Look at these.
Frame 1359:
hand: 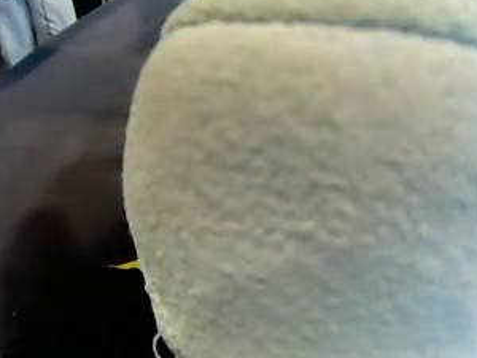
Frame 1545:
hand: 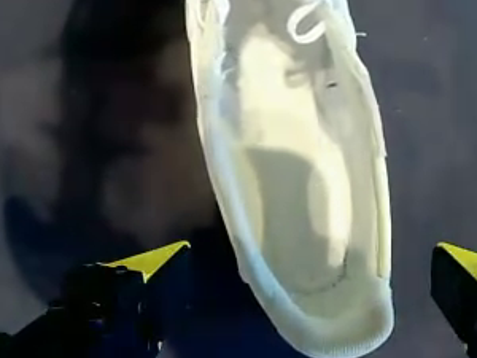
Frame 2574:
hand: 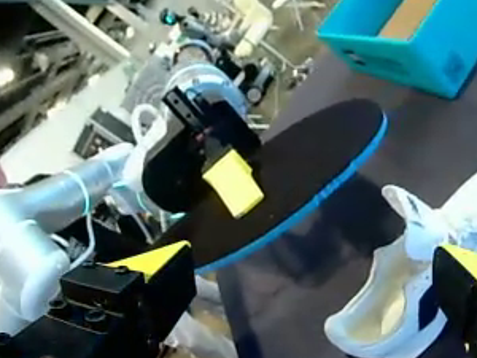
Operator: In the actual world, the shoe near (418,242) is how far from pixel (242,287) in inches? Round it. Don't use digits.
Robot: Twenty-one inches
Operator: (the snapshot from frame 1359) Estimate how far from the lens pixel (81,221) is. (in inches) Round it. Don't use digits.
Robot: Seven inches
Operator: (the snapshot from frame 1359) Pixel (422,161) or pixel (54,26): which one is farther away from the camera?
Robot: Pixel (54,26)
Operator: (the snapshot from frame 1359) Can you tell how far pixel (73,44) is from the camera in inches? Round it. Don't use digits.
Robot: Fifteen inches
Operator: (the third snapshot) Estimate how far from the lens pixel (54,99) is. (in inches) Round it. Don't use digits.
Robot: Two hundred thirty inches
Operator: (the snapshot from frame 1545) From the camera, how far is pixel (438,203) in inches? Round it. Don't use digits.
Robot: Eight inches
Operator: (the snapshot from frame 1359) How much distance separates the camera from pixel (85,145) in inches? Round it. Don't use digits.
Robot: Nine inches
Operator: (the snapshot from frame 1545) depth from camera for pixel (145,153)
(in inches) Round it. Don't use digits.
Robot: Nine inches
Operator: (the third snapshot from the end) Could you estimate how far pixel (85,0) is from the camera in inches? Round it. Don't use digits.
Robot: Ninety-five inches
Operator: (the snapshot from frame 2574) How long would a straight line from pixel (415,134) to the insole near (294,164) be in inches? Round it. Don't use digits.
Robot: Sixteen inches
